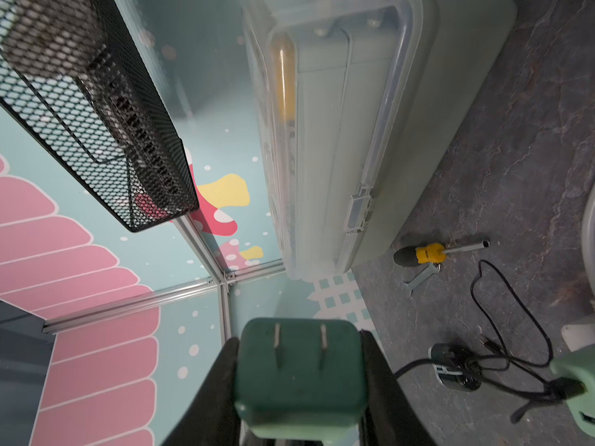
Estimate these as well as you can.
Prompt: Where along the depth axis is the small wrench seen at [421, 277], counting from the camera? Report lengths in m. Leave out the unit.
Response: 0.429

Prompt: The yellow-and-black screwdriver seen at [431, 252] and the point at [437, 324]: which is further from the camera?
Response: point at [437, 324]

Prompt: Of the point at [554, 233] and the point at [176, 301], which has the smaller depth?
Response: point at [554, 233]

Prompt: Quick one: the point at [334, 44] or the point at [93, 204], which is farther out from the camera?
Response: point at [93, 204]

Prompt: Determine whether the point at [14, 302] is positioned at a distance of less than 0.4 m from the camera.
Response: No

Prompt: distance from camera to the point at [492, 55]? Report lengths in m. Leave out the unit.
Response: 0.221

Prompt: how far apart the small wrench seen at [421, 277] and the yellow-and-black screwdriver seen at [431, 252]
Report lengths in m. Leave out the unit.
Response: 0.090

